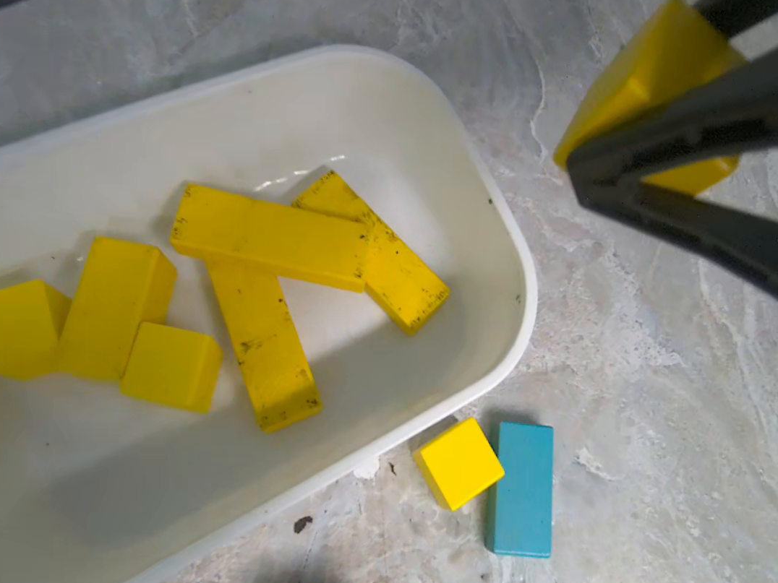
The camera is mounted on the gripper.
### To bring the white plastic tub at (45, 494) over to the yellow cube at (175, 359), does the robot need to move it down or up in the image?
up

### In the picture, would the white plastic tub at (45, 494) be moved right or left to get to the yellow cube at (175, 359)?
right

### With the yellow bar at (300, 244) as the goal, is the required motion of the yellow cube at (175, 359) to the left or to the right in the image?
right

